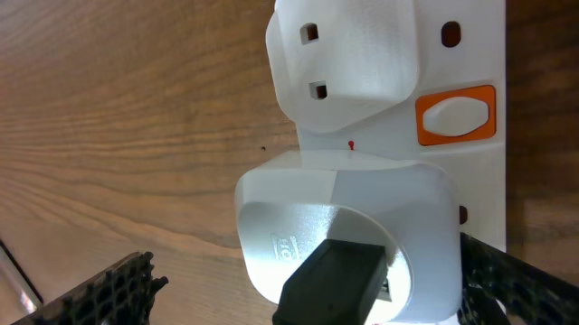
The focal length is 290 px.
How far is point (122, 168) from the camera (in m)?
0.225
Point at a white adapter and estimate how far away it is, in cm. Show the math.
Location: (389, 64)
Opposite edges: (269, 162), (504, 162)
Size in the image = 504 - 269 = 235 px
True size ≈ 7.2 cm
Depth = focal length · true size / size in the image = 290 · 7.2 / 235 = 8.9 cm
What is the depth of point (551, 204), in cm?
10.0
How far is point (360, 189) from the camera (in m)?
0.076
